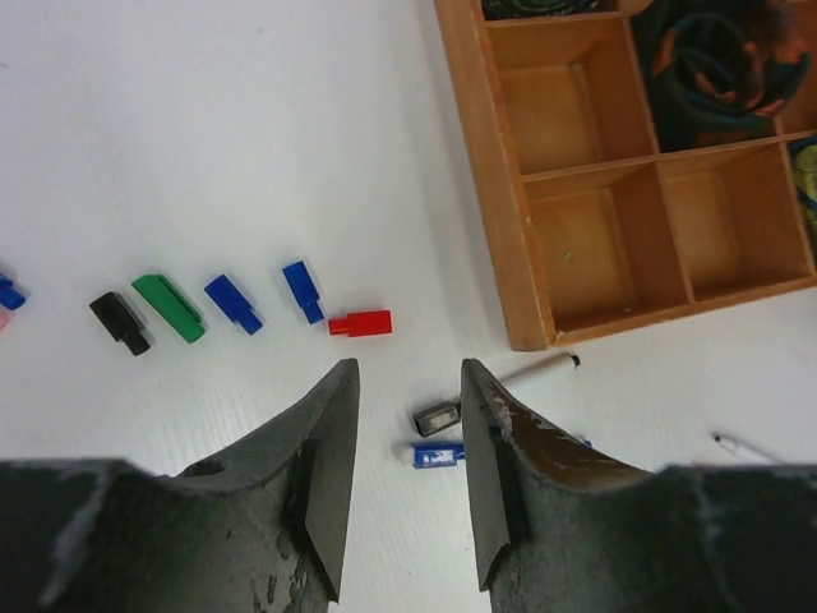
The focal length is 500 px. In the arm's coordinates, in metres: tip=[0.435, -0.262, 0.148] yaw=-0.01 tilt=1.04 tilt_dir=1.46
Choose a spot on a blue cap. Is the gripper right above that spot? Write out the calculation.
Blue cap: at (225, 294)
Going straight down, the gripper lands at: (369, 375)
Offset right in the picture ≈ -0.075 m
Offset up in the picture ≈ 0.041 m
Picture right, in the arm's axes = (cos(yaw), sin(yaw)) = (cos(-0.01), sin(-0.01)) = (1.000, -0.010)
Picture up, in the arm's axes = (-sin(yaw), cos(yaw)) = (0.010, 1.000)
Move = offset right * picture right + offset up * picture up = -0.075 * (1.000, -0.010) + 0.041 * (0.010, 1.000) = (-0.075, 0.042) m
Target = tip + move = (0.435, -0.262) + (-0.075, 0.042) = (0.360, -0.220) m
Length of the move = sqrt((-0.075)^2 + 0.042^2) = 0.086 m
Lined up (within 0.02 m)? 0.086 >= 0.02, so no
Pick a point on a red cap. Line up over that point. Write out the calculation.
Red cap: at (375, 322)
Going straight down, the gripper lands at: (369, 375)
Offset right in the picture ≈ 0.002 m
Offset up in the picture ≈ 0.028 m
Picture right, in the arm's axes = (cos(yaw), sin(yaw)) = (cos(-0.01), sin(-0.01)) = (1.000, -0.010)
Picture up, in the arm's axes = (-sin(yaw), cos(yaw)) = (0.010, 1.000)
Move = offset right * picture right + offset up * picture up = 0.002 * (1.000, -0.010) + 0.028 * (0.010, 1.000) = (0.002, 0.028) m
Target = tip + move = (0.435, -0.262) + (0.002, 0.028) = (0.437, -0.234) m
Length of the move = sqrt(0.002^2 + 0.028^2) = 0.028 m
Lined up before moving (within 0.02 m)? 0.028 >= 0.02, so no
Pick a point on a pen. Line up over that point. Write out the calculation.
Pen: at (744, 452)
Going straight down, the gripper lands at: (369, 375)
Offset right in the picture ≈ 0.235 m
Offset up in the picture ≈ -0.049 m
Picture right, in the arm's axes = (cos(yaw), sin(yaw)) = (cos(-0.01), sin(-0.01)) = (1.000, -0.010)
Picture up, in the arm's axes = (-sin(yaw), cos(yaw)) = (0.010, 1.000)
Move = offset right * picture right + offset up * picture up = 0.235 * (1.000, -0.010) + (-0.049) * (0.010, 1.000) = (0.235, -0.051) m
Target = tip + move = (0.435, -0.262) + (0.235, -0.051) = (0.670, -0.313) m
Length of the move = sqrt(0.235^2 + (-0.051)^2) = 0.240 m
Lined up before moving (within 0.02 m)? 0.240 >= 0.02, so no
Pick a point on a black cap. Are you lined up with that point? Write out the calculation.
Black cap: at (109, 307)
Going straight down, the gripper lands at: (369, 375)
Offset right in the picture ≈ -0.130 m
Offset up in the picture ≈ 0.034 m
Picture right, in the arm's axes = (cos(yaw), sin(yaw)) = (cos(-0.01), sin(-0.01)) = (1.000, -0.010)
Picture up, in the arm's axes = (-sin(yaw), cos(yaw)) = (0.010, 1.000)
Move = offset right * picture right + offset up * picture up = -0.130 * (1.000, -0.010) + 0.034 * (0.010, 1.000) = (-0.130, 0.035) m
Target = tip + move = (0.435, -0.262) + (-0.130, 0.035) = (0.305, -0.227) m
Length of the move = sqrt((-0.130)^2 + 0.035^2) = 0.135 m
Lined up (within 0.02 m)? 0.135 >= 0.02, so no
